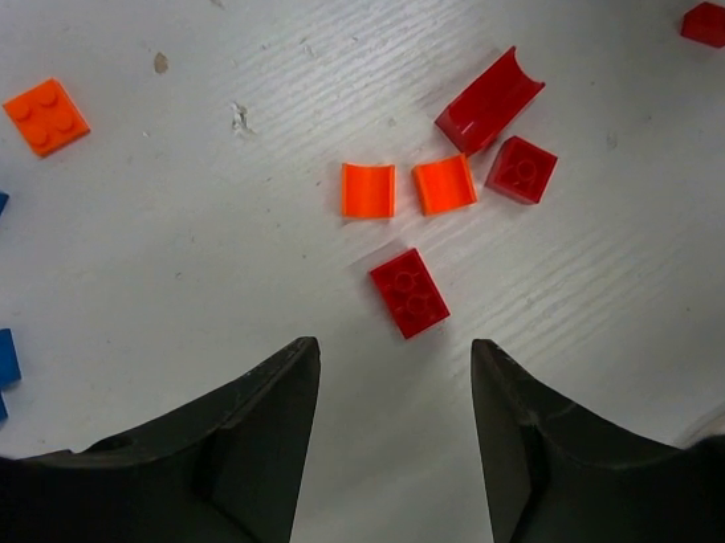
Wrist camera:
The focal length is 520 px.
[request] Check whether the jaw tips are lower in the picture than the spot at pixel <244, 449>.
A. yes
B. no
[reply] B
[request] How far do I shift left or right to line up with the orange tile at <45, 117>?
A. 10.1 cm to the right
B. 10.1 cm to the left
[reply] B
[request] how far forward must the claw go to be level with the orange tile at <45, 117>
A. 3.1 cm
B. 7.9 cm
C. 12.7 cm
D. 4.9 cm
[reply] D
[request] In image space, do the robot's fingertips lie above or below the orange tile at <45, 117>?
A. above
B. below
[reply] B
